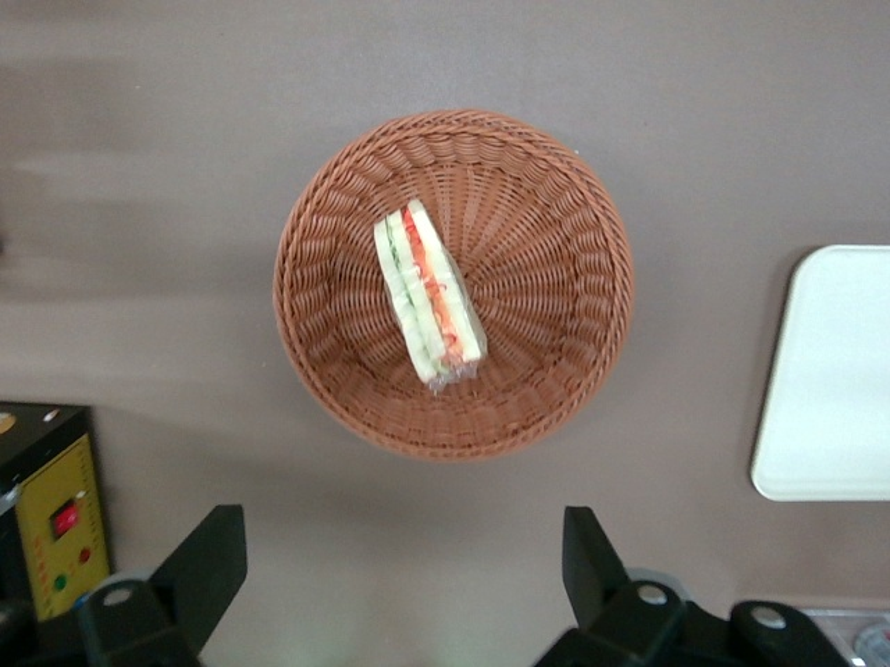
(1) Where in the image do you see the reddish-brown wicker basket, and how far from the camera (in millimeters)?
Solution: <556, 278>, 480mm
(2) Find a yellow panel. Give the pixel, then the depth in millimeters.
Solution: <57, 520>, 474mm
